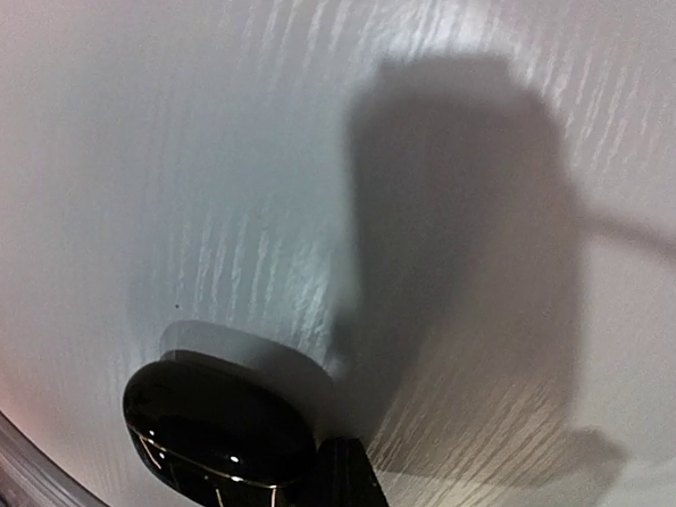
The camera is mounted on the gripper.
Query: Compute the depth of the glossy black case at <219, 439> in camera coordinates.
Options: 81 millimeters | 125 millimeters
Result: 81 millimeters
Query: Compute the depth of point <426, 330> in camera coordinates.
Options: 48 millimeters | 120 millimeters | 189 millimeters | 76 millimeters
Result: 76 millimeters
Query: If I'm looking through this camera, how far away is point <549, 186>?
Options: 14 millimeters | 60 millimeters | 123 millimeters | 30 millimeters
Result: 60 millimeters
